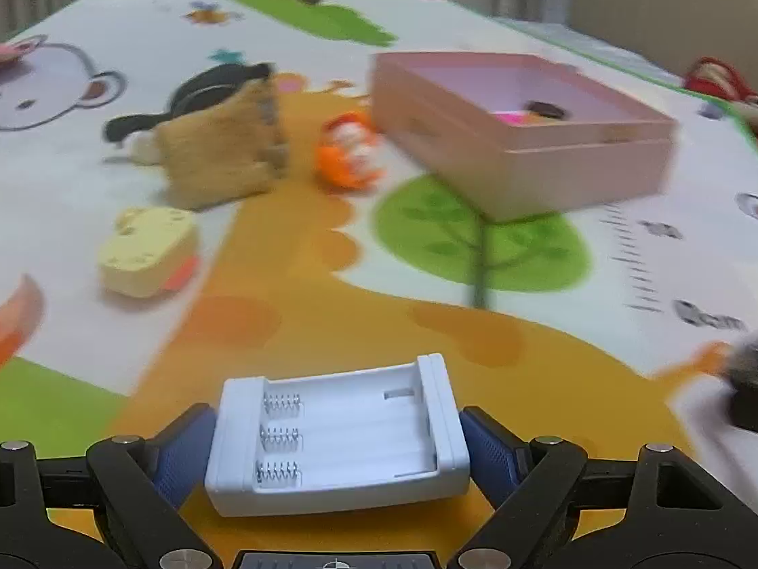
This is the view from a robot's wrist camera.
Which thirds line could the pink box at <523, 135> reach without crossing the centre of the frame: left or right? right
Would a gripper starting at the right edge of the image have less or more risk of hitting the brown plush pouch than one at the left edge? less
